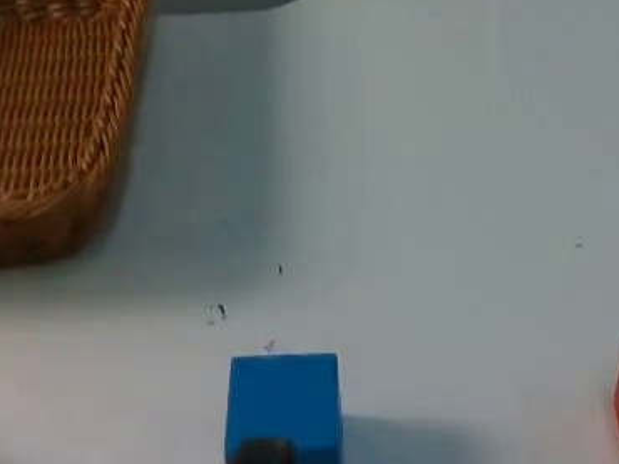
Prompt: Give me the direct distance from pixel (526,427) to pixel (148,153). (Unit: cm) Digits only.
Response: 30

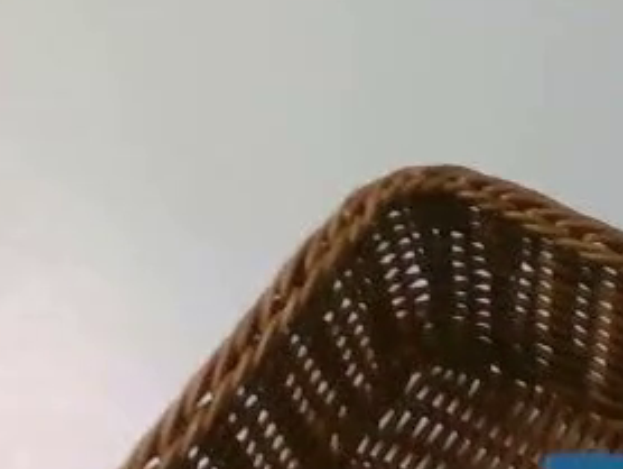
Prompt: Give me the direct distance from pixel (7,328) to pixel (166,173). (Unit: cm) Digits only.
Response: 11

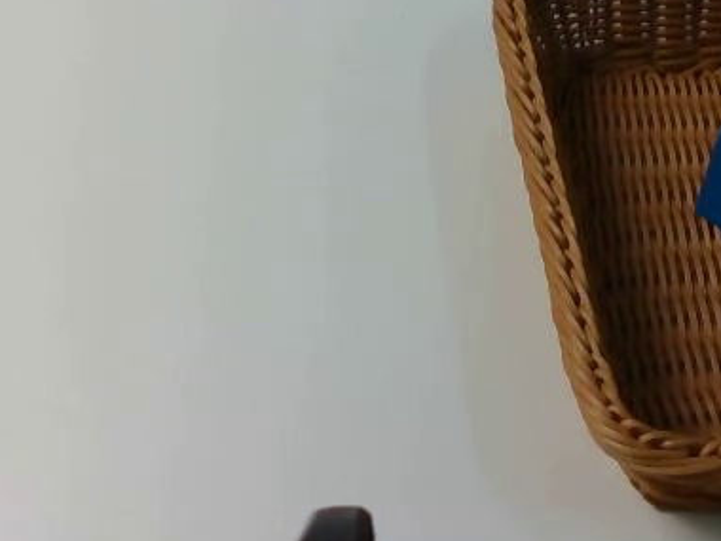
Prompt: Give me the direct distance from the basket located at (545,205) to pixel (97,223). (Unit: cm) Digits only.
Response: 21

